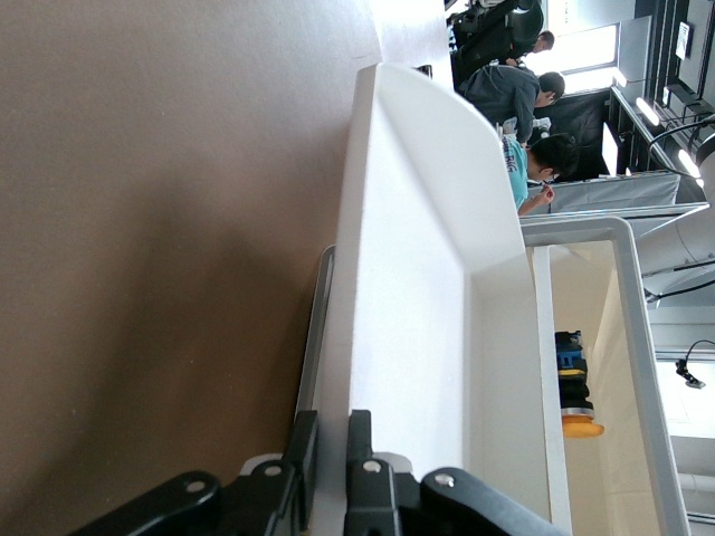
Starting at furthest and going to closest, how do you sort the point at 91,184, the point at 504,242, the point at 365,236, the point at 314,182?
the point at 314,182
the point at 504,242
the point at 91,184
the point at 365,236

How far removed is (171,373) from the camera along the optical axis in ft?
0.859

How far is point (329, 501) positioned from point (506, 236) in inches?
10.89

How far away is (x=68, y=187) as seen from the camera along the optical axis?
0.207m

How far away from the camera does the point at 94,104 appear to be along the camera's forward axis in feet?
0.726

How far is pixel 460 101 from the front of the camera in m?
0.271

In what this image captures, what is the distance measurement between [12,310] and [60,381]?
1.54 inches

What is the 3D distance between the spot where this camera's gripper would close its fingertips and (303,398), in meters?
0.234

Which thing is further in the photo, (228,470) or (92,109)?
(228,470)

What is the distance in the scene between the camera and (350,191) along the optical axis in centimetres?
19.6

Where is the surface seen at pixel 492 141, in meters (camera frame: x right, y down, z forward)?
(0.090, -0.090, 0.296)

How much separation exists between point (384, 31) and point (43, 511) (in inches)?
29.93

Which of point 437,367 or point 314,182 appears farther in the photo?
point 314,182

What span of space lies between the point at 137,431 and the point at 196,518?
0.159 metres

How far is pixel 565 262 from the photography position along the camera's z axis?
0.389 m

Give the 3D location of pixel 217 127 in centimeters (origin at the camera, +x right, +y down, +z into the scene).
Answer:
(-10.4, -10.5, 31.1)

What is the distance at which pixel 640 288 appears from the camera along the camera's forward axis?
0.332 meters

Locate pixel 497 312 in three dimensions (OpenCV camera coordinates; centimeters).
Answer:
(12.3, 3.5, 38.9)

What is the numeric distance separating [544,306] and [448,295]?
8.7 centimetres

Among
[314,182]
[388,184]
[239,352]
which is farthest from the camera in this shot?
[314,182]

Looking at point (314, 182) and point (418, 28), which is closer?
point (314, 182)

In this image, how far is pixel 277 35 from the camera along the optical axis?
396mm

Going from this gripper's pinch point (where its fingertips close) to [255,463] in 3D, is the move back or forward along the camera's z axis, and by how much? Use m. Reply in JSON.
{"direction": "back", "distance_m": 0.043}

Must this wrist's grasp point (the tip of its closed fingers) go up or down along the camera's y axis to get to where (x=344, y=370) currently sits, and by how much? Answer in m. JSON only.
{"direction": "up", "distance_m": 0.027}

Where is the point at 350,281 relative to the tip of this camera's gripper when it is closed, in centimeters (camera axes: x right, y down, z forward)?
(0.6, -5.9, 1.0)

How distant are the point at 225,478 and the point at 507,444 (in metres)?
0.211

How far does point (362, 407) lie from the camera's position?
0.210 metres
